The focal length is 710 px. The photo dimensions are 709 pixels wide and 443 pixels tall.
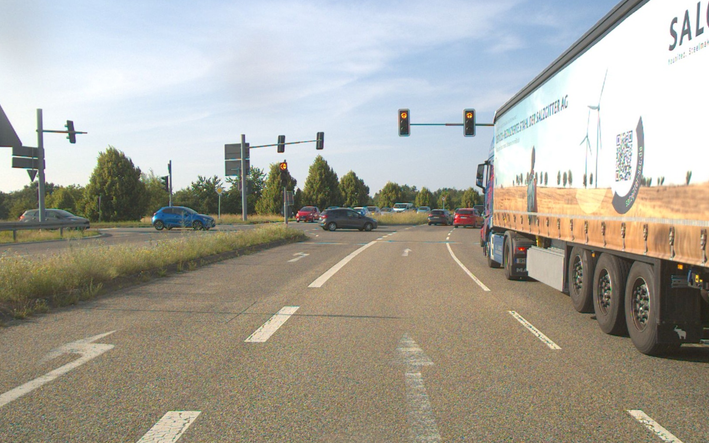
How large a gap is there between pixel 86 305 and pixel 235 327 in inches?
130

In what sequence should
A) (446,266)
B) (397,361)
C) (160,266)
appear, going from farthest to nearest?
(446,266)
(160,266)
(397,361)

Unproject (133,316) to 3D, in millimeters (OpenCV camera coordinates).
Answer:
(-3102, 1272, 10030)

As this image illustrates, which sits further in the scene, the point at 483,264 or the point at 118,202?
the point at 118,202

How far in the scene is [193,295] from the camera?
41.1 ft

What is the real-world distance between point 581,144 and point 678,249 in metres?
3.77

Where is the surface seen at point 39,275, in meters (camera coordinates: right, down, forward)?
(-4.93, 0.81, 11.23)

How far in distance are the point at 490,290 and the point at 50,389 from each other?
9272 mm

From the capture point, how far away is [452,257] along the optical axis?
22919mm

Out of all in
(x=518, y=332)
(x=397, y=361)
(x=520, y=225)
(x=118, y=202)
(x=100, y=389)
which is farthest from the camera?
(x=118, y=202)

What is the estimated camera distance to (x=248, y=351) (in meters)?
7.62

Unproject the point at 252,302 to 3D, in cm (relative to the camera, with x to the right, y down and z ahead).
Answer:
(-167, 127, 1160)

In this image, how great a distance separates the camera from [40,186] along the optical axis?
4429cm

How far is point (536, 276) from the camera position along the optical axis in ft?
43.7

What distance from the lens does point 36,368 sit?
22.3 feet

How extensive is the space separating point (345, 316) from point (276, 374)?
11.9ft

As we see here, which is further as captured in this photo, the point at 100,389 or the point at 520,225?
the point at 520,225

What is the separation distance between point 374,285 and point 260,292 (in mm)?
2680

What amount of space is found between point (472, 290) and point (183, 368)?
7992mm

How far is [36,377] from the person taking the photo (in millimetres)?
6356

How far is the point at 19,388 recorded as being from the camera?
604 centimetres

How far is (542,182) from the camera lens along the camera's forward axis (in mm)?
12537
